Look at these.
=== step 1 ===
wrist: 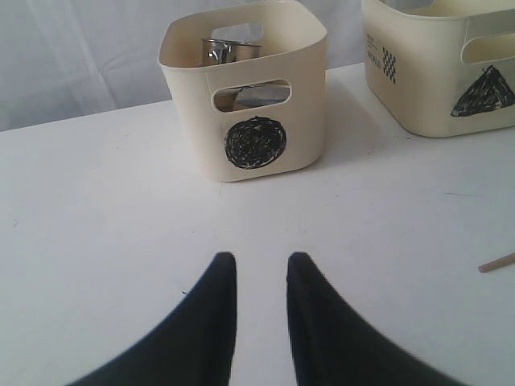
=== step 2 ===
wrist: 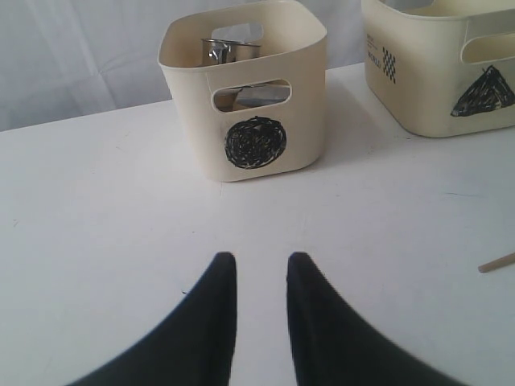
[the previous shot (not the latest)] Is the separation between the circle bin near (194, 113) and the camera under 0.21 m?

Nope.

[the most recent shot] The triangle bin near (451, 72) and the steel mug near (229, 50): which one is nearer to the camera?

The triangle bin.

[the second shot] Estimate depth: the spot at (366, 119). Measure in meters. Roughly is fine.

0.55 m.

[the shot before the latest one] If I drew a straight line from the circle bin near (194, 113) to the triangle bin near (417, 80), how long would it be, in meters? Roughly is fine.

0.25 m.

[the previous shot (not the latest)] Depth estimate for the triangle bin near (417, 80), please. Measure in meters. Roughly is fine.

0.45 m.

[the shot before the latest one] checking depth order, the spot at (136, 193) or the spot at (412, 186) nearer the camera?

The spot at (412, 186).

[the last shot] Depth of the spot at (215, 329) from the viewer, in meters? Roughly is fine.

0.10 m.

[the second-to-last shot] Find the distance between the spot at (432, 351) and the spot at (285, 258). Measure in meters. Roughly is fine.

0.14 m.

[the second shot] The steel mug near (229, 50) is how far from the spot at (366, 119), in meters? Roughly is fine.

0.21 m.

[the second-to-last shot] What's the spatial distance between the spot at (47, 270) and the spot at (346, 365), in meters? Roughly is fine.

0.39 m.

